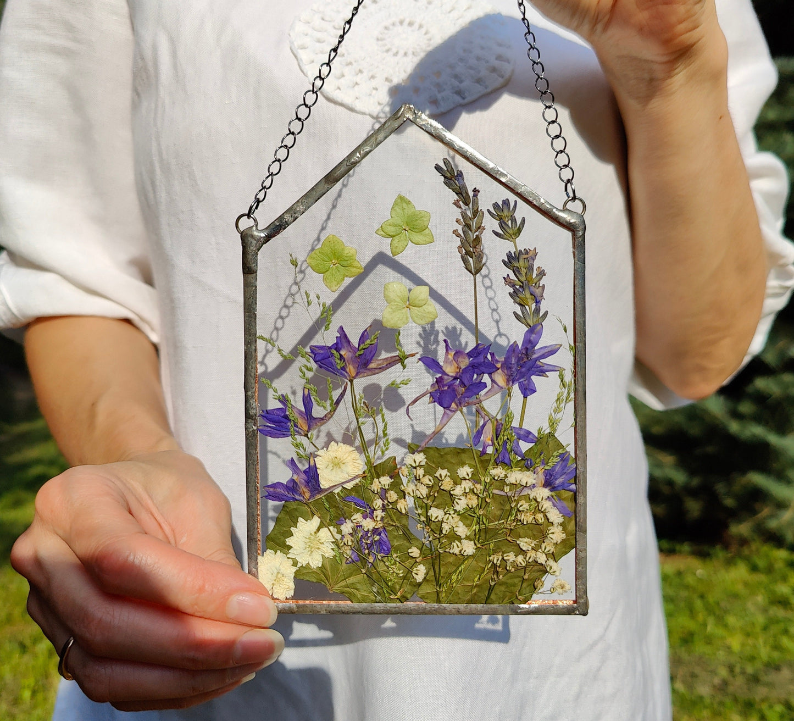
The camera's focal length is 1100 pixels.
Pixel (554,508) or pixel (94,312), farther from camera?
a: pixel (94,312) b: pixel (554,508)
a
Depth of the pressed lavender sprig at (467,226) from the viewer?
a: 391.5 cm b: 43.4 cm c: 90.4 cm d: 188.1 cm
b
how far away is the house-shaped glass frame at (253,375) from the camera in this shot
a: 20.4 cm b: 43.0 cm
b
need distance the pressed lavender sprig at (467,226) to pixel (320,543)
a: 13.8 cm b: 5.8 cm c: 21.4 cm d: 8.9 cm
a
